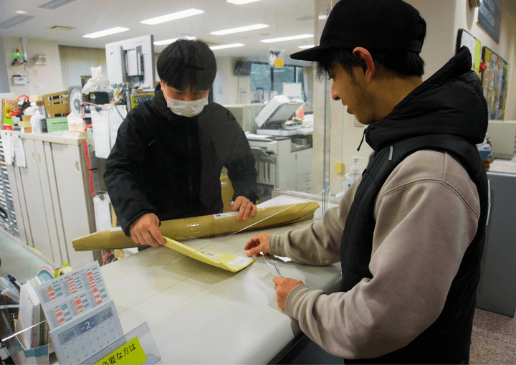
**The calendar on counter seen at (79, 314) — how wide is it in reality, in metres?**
0.147

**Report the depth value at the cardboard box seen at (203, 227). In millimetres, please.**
1433

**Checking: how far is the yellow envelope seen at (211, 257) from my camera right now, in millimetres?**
1270

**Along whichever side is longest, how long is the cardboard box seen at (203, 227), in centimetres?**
84.9

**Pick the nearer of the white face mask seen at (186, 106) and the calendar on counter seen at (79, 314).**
calendar on counter

